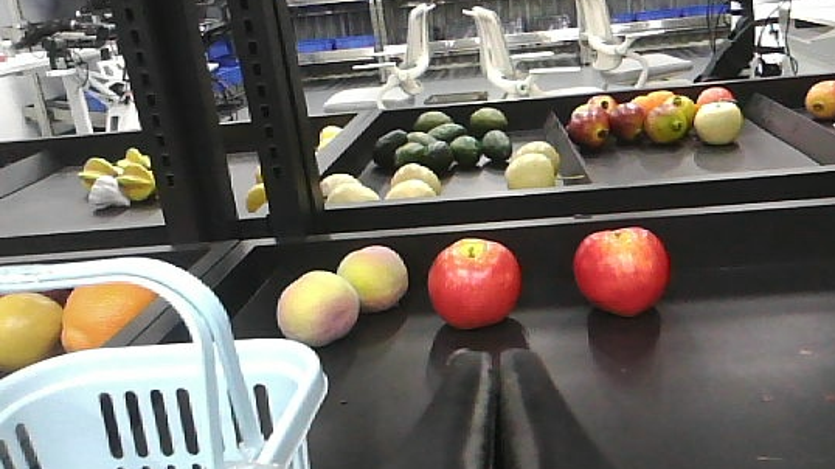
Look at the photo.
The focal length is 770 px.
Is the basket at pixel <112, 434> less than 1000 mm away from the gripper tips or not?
yes
